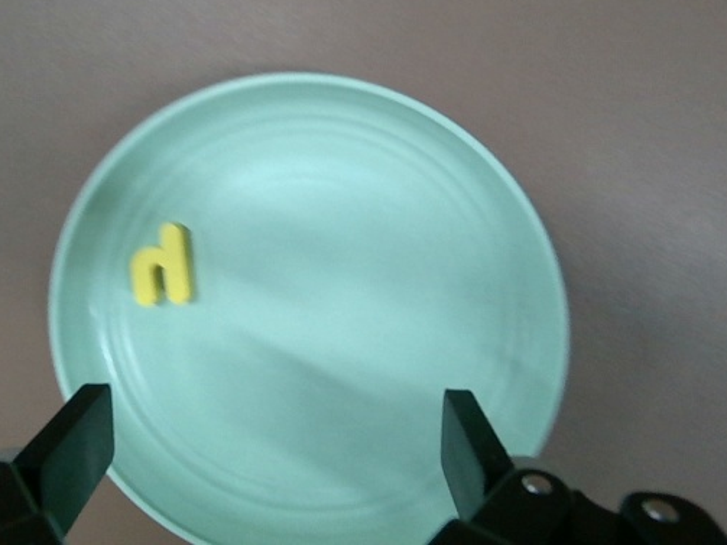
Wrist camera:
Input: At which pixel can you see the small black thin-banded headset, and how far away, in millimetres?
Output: I can't see the small black thin-banded headset here.
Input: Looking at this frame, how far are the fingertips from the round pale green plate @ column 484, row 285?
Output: About 103 mm straight-line.
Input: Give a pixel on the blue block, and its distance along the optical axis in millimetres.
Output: I don't see the blue block anywhere in the frame.
